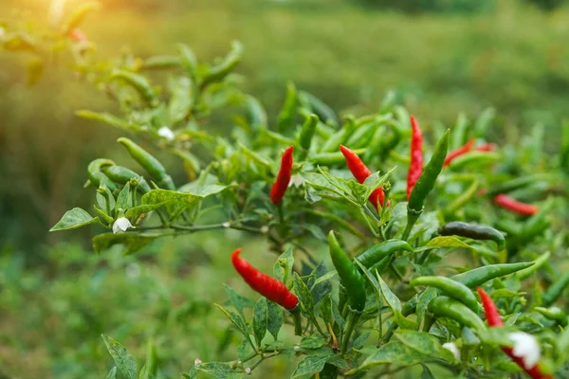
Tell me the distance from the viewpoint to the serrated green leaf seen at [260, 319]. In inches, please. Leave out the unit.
21.8
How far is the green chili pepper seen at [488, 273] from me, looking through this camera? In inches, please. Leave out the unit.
19.7
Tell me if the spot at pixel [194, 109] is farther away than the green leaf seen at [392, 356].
Yes.
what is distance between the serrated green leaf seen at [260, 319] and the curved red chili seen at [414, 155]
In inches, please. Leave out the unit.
6.6
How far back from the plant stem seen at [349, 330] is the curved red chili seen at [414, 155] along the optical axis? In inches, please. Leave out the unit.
3.4
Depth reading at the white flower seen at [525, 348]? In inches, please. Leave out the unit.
17.5
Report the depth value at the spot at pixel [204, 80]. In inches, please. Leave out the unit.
29.6
